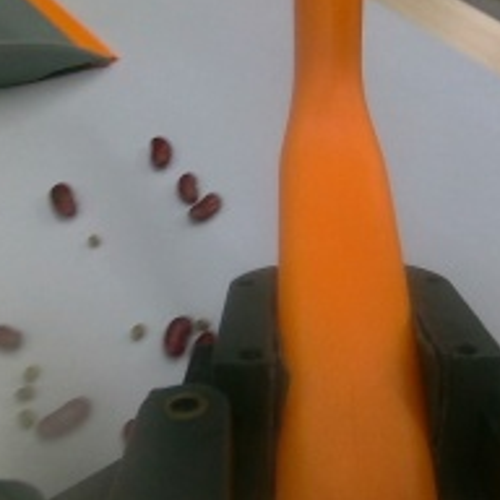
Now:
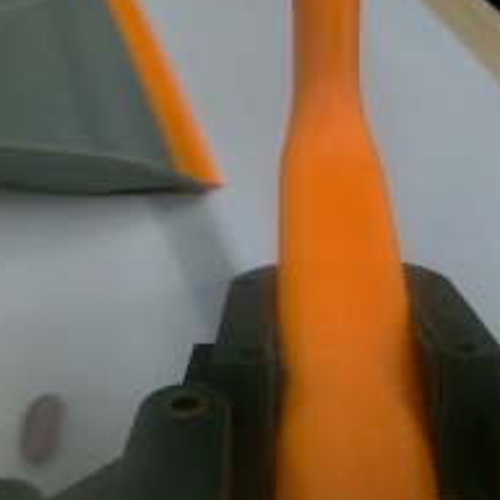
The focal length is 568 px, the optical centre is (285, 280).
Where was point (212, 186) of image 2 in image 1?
[109, 60]
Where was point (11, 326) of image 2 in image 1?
[16, 161]
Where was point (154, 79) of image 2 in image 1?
out of view
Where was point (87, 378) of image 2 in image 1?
[79, 175]
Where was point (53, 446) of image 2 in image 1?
[75, 209]
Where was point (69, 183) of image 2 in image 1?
[13, 73]
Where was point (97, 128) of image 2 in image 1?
[14, 39]
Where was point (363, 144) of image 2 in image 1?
moved
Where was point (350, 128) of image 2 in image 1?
moved
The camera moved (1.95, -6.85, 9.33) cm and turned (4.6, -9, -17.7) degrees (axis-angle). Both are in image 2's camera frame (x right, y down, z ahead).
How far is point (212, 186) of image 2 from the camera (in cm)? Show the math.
Same point in image 1: (109, 60)
Lens distortion: small
Corrected for the turn = (109, 60) rotated by (-4.6, 9, 17.7) degrees = (269, 88)
Shift in y = 88 − 186 = -98 px
Pixels from centre = 88 − 280 = -192 px
Depth = (focal length × move down − pixels from centre × move ahead) / shift = (568 × (-6.85) − (-192) × 9.33) / (-98) = (-3890.8 − (-1791.36)) / (-98) = -2099.44 / (-98) = 21.4 cm
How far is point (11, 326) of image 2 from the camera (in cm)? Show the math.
Same point in image 1: (16, 161)
Lens distortion: small
Corrected for the turn = (16, 161) rotated by (-4.6, 9, 17.7) degrees = (159, 155)
Shift in y = 155 − 326 = -171 px
Pixels from centre = 155 − 280 = -125 px
Depth = (focal length × move down − pixels from centre × move ahead) / shift = (568 × (-6.85) − (-125) × 9.33) / (-171) = (-3890.8 − (-1166.25)) / (-171) = -2724.55 / (-171) = 15.9 cm
